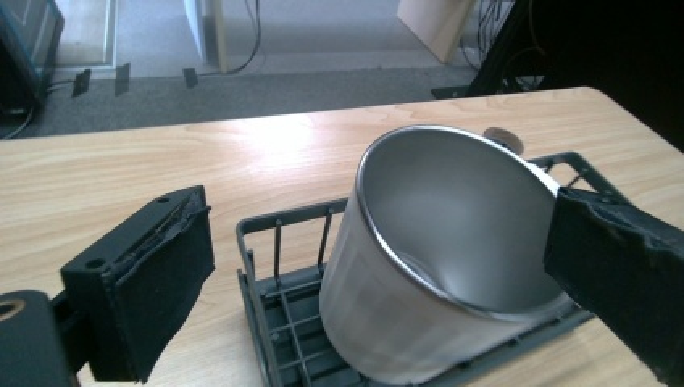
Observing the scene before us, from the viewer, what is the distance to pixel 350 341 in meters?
0.158

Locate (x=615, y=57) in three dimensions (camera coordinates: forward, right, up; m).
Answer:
(1.044, 0.821, 0.411)

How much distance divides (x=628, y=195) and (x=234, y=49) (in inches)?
62.00

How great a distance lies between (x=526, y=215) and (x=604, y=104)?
19.12 inches

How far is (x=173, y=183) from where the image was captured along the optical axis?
30.1cm

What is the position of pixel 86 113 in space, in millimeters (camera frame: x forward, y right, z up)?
(1243, -916, 287)

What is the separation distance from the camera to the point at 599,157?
424mm

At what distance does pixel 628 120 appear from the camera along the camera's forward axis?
1.611ft

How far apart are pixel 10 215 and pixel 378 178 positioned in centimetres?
28.2

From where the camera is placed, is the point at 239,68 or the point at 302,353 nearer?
the point at 302,353

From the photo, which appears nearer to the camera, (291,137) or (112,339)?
(112,339)

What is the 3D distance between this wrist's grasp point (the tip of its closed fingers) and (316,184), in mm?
216

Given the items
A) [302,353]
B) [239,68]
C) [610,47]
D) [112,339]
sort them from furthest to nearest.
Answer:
1. [239,68]
2. [610,47]
3. [302,353]
4. [112,339]

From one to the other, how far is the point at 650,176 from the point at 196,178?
0.508 metres

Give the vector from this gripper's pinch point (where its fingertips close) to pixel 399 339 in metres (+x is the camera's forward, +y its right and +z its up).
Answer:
(0.020, 0.012, -0.053)

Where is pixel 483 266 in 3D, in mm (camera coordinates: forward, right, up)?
(173, 70, -36)

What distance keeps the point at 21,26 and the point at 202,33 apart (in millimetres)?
609

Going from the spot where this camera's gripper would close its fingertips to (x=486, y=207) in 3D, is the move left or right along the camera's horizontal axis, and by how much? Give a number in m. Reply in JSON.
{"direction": "right", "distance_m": 0.061}

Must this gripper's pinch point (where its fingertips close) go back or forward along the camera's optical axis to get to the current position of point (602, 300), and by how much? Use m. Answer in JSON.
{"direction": "back", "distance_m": 0.037}

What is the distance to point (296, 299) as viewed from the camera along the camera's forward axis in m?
0.220

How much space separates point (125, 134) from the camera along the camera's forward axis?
1.076 feet

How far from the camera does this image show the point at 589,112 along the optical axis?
490mm

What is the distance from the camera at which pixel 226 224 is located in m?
0.282

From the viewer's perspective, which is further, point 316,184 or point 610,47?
point 610,47

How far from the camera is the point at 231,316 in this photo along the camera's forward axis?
23.7 cm

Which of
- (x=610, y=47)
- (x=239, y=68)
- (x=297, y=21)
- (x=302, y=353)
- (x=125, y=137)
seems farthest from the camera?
(x=297, y=21)

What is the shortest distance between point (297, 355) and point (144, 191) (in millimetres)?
192
